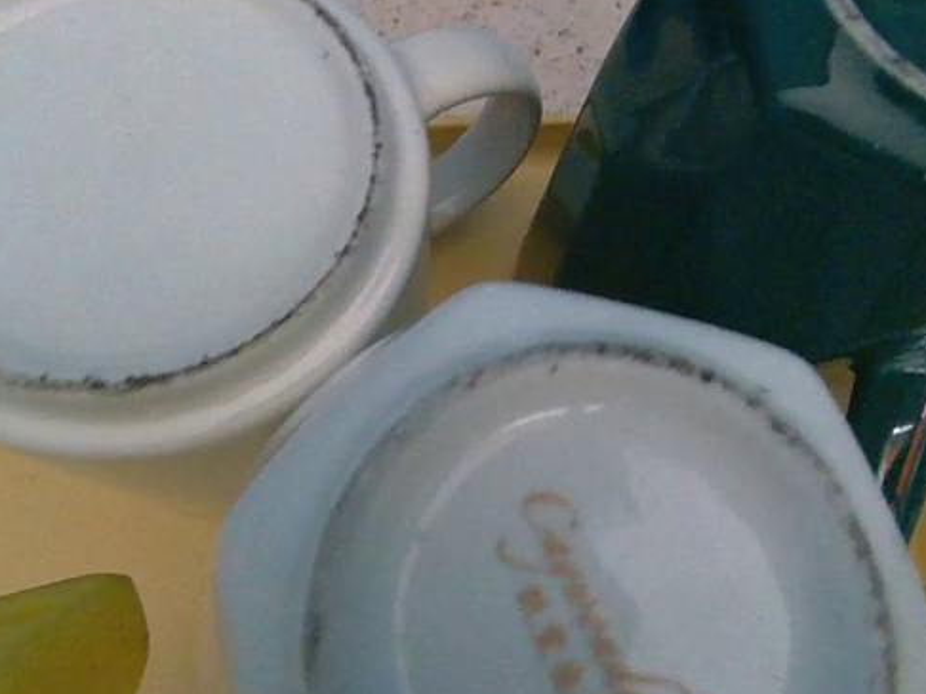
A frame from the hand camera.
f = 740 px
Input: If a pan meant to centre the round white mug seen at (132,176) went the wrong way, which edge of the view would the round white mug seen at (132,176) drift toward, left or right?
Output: left
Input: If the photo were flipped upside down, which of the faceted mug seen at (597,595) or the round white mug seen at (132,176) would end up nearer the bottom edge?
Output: the round white mug
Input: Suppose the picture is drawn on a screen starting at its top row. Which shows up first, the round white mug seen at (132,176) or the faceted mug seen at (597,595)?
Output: the round white mug
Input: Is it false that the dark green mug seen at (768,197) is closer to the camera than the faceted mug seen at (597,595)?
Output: yes
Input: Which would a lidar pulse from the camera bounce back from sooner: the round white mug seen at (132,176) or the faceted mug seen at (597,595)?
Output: the faceted mug
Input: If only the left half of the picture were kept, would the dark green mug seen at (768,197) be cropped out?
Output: yes
